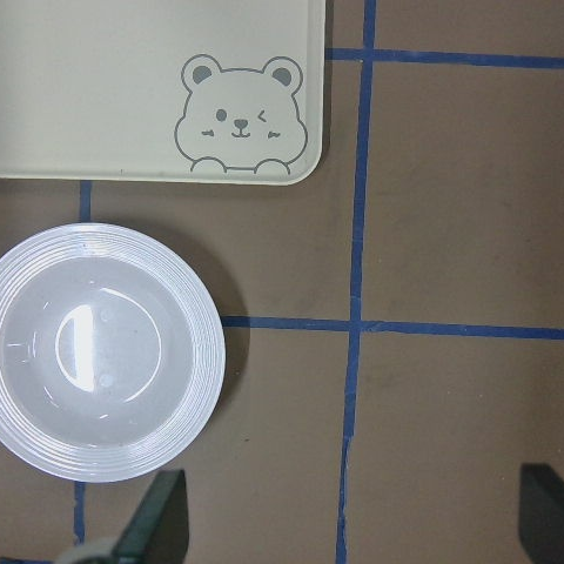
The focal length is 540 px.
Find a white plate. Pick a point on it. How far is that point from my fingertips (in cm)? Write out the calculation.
Where the fingertips would meet: pixel (350, 482), depth ≈ 16.0 cm
White plate: pixel (96, 349), depth ≈ 48.9 cm
Ahead = object depth - fingertip depth = 48.9 - 16.0 = 32.9 cm
Right of the fingertips ≈ -20.6 cm
Down from the fingertips ≈ 0.4 cm
Straight-line distance = √(ahead² + right² + down²) = √(32.9² + (-20.6)² + 0.4²) = 38.8 cm
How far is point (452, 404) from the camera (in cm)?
50.0
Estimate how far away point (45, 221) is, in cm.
48.6
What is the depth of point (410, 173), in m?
0.485
